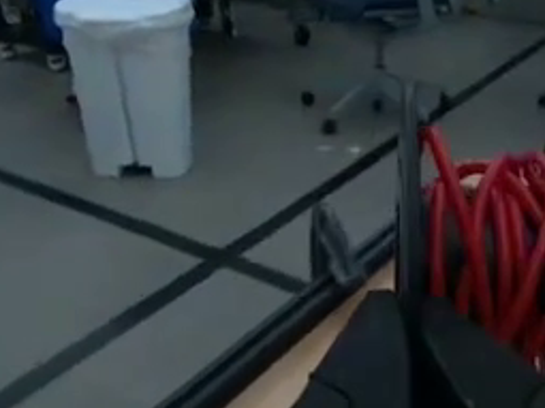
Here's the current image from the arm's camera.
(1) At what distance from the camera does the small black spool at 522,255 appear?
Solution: 4.9 inches
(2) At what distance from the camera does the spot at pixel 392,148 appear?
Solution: 108.0 inches
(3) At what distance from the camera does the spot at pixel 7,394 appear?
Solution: 63.1 inches
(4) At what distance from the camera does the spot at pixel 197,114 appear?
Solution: 124.2 inches
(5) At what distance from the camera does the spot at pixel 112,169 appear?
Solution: 103.6 inches
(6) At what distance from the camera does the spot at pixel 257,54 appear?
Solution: 156.6 inches
